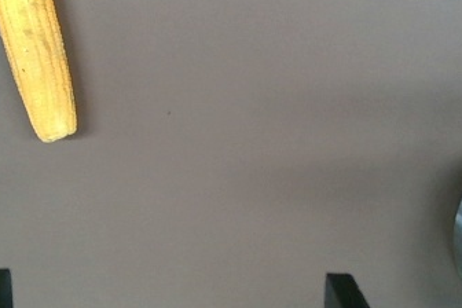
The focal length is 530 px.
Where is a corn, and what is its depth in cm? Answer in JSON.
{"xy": [22, 3], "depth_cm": 45.9}
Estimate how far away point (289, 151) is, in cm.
54.2
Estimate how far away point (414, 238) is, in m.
0.566
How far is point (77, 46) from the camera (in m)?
0.513
